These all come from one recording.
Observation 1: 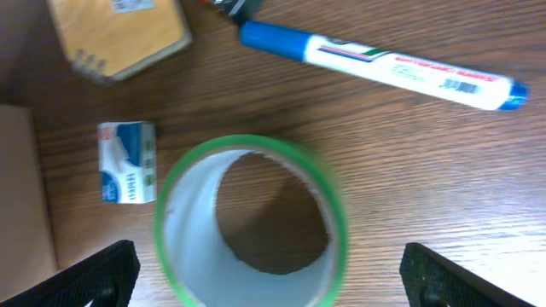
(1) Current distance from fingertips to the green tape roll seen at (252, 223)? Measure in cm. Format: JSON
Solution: {"result_cm": 7.7}
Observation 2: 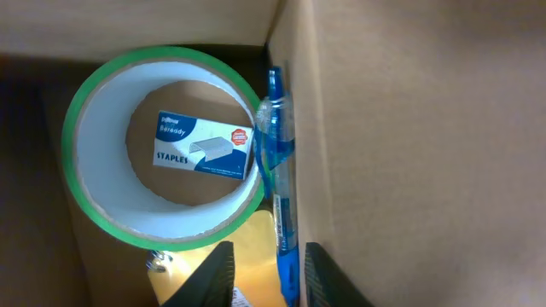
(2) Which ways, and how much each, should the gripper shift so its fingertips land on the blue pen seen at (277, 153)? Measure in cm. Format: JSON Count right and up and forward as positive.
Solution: {"right_cm": 0.3, "up_cm": 2.4, "forward_cm": 3.0}
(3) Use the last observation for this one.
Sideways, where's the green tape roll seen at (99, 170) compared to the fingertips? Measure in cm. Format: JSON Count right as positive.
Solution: {"right_cm": -7.9}
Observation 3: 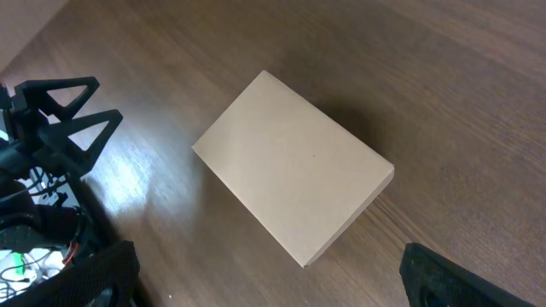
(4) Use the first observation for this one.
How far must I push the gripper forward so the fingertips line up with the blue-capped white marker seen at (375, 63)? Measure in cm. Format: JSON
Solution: {"result_cm": 6.9}
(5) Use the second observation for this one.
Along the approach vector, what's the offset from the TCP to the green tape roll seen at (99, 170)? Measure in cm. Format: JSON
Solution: {"result_cm": 4.0}
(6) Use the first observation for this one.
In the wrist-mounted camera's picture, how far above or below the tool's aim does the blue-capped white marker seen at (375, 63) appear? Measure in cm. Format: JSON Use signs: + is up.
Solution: {"up_cm": 5.5}
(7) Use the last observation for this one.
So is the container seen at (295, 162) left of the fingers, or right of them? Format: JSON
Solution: {"result": "right"}
